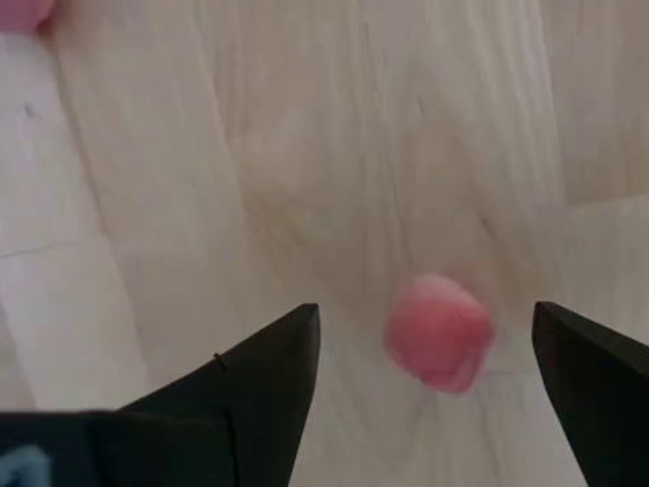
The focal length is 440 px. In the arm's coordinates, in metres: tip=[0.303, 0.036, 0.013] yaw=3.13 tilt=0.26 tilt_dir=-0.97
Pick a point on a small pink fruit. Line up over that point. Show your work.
Small pink fruit: at (438, 332)
Spot straight below the gripper: (425, 319)
Error right in the picture ≈ 0.004 m
Error up in the picture ≈ -0.003 m
Picture right, in the arm's axes = (cos(yaw), sin(yaw)) = (cos(3.13), sin(3.13)) = (-1.000, 0.012)
Picture up, in the arm's axes = (-sin(yaw), cos(yaw)) = (-0.012, -1.000)
Move = error right · picture right + error up · picture up = 0.004 · (-1.000, 0.012) + (-0.003) · (-0.012, -1.000) = (-0.004, 0.003) m
Goal = tip + move = (0.303, 0.036) + (-0.004, 0.003) = (0.299, 0.039) m
Distance to move = √((-0.004)² + 0.003²) = 0.005 m
Already lined up (within 0.02 m)? 0.005 < 0.02, so yes
